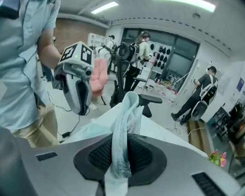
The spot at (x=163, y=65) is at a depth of 2.52 m.
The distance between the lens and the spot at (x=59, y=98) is 1.27 m.
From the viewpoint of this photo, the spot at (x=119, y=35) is 2.93 m away.
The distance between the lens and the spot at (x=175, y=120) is 1.59 m.
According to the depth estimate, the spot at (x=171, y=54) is 2.16 m from the camera.
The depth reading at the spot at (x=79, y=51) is 0.14 m.
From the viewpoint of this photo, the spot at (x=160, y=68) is 2.63 m away.
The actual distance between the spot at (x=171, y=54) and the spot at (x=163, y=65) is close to 0.57 m.
